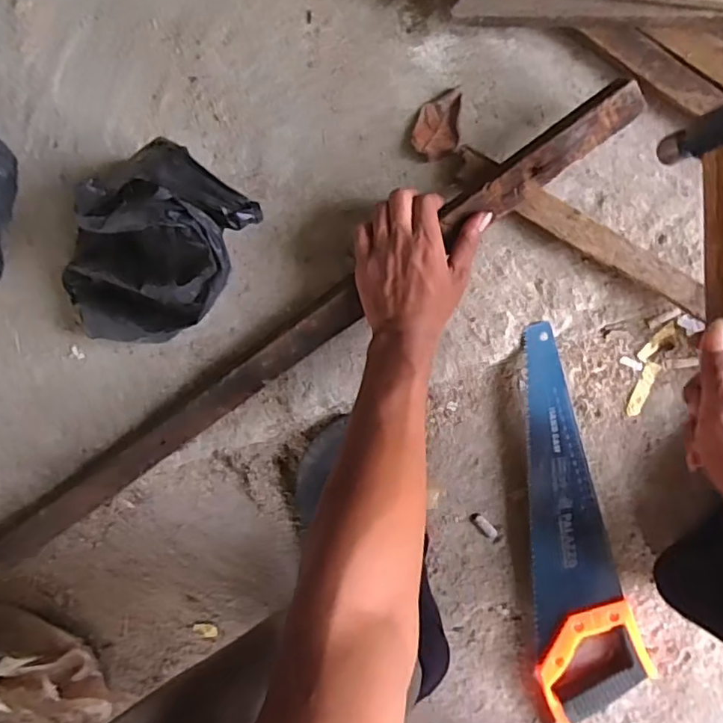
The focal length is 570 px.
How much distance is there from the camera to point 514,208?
51.9cm

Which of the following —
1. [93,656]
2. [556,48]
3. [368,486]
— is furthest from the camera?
[93,656]

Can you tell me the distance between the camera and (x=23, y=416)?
0.601 metres

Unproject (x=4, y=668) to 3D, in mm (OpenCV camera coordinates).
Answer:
(-388, 334, 635)

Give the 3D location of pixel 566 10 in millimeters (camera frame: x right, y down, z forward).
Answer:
(172, -294, 475)

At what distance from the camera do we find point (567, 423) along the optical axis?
0.571m

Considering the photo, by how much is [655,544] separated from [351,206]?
1.544 ft

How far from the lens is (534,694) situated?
2.074 ft

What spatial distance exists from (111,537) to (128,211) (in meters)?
0.417

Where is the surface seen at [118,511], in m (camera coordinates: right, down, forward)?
(-0.267, 0.165, 0.639)

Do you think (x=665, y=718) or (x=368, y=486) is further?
(x=665, y=718)

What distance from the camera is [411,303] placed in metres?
0.475

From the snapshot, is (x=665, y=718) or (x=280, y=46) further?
(x=665, y=718)

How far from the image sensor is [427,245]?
467mm

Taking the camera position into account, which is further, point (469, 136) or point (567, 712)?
point (567, 712)

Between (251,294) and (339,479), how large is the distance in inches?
10.30

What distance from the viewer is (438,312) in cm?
47.8

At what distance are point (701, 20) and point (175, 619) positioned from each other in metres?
0.785

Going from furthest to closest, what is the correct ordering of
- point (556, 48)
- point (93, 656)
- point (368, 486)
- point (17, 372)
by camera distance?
point (93, 656)
point (17, 372)
point (556, 48)
point (368, 486)

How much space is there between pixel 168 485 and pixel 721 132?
1.941 feet

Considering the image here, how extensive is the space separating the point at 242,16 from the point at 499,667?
0.722 metres

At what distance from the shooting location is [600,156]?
0.525 meters

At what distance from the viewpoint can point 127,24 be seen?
0.546m
